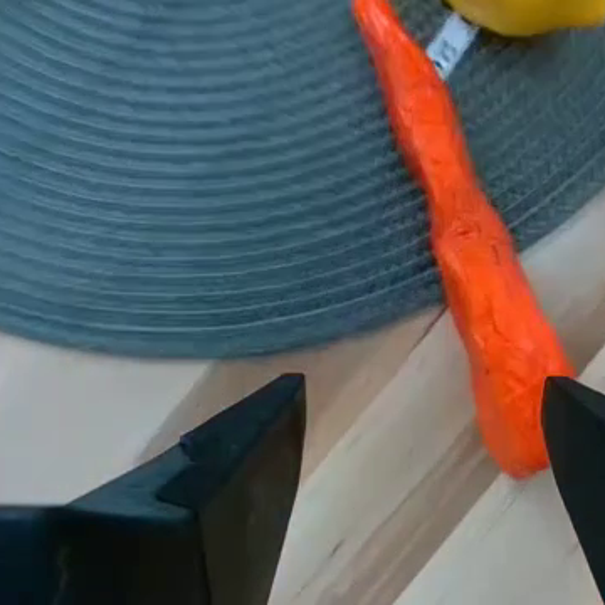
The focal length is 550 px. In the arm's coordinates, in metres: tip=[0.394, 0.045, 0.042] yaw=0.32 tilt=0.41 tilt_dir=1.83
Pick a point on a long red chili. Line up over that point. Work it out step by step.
Long red chili: at (503, 325)
Going straight down, the gripper lands at: (415, 381)
Error right in the picture ≈ 0.021 m
Error up in the picture ≈ 0.016 m
Picture right, in the arm's axes = (cos(yaw), sin(yaw)) = (cos(0.32), sin(0.32)) = (0.949, 0.315)
Picture up, in the arm's axes = (-sin(yaw), cos(yaw)) = (-0.315, 0.949)
Move = error right × picture right + error up × picture up = 0.021 × (0.949, 0.315) + 0.016 × (-0.315, 0.949) = (0.015, 0.022) m
Goal = tip + move = (0.394, 0.045) + (0.015, 0.022) = (0.409, 0.067) m
Distance to move = √(0.015² + 0.022²) = 0.027 m
Lined up before moving (within 0.02 m)? 0.027 ≥ 0.02, so no
